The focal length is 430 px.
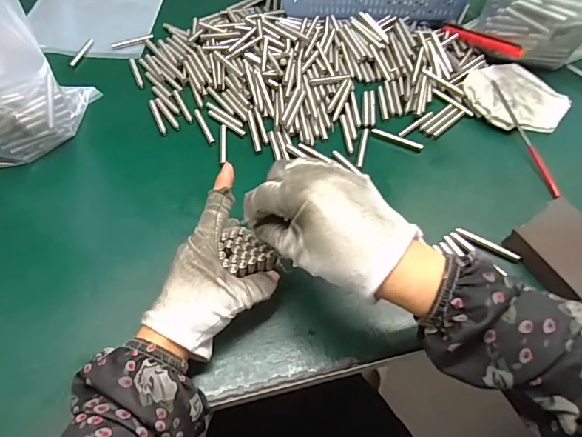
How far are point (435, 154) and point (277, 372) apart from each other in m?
0.290

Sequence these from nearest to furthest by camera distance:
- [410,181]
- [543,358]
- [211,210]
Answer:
1. [543,358]
2. [211,210]
3. [410,181]

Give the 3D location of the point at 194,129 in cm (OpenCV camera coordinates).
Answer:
(-11.4, -10.6, 48.7)

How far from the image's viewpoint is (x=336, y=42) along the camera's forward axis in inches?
22.07

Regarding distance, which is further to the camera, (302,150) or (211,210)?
(302,150)

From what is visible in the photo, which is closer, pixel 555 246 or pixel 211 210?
pixel 211 210

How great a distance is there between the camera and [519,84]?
0.545m

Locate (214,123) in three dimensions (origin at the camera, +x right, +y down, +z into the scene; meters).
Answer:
(-0.091, -0.114, 0.491)

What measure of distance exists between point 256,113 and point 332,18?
0.662 ft

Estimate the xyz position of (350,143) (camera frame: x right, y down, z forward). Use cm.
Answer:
(6.7, -8.7, 48.1)

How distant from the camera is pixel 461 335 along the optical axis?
0.255 meters

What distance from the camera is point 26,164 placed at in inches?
18.39

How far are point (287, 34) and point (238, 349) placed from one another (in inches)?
15.57

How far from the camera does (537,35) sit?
1.722ft

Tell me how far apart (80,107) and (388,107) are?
377 millimetres

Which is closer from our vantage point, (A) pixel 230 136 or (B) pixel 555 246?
(B) pixel 555 246

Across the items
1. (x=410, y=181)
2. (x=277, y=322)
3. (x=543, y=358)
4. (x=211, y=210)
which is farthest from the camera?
(x=410, y=181)

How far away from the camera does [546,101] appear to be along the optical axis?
0.531 meters

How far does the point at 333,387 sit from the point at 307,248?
32.4cm

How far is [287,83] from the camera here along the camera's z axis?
49.8 centimetres

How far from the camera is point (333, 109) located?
0.504m

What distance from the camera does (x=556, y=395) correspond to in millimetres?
261

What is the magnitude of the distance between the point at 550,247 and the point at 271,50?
0.377m
